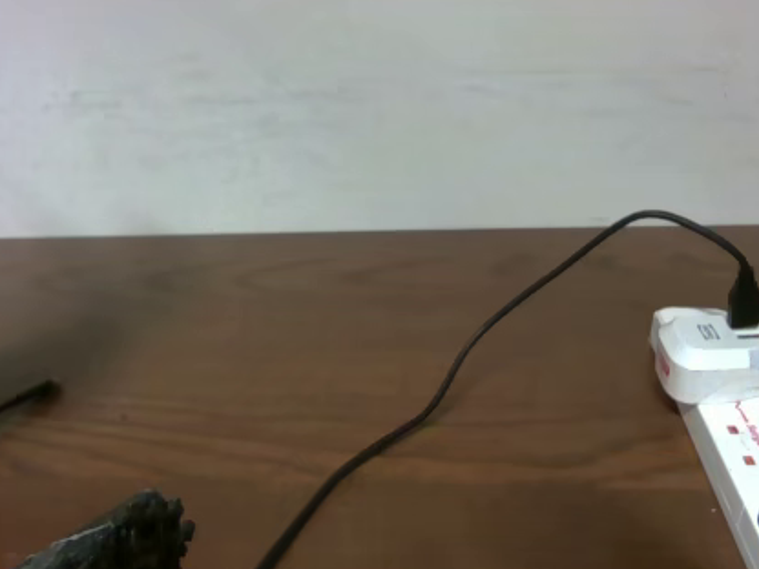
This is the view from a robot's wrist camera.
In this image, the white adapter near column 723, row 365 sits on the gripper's right.
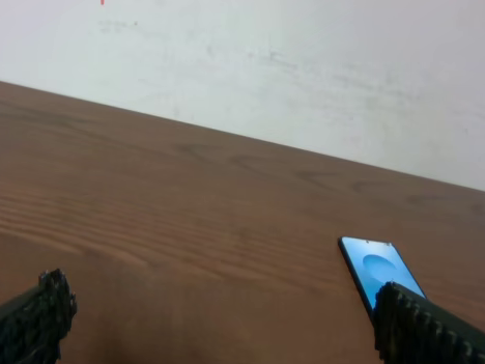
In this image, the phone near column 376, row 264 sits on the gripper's right.
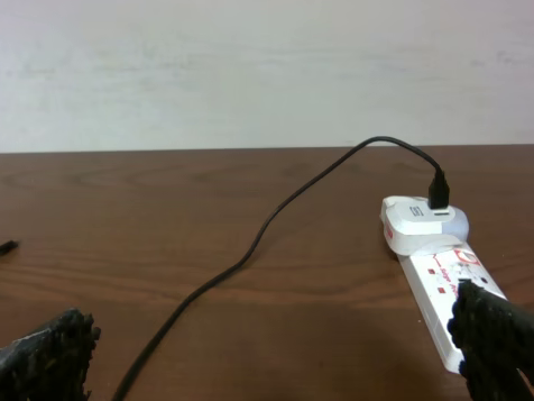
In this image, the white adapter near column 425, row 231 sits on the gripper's right.
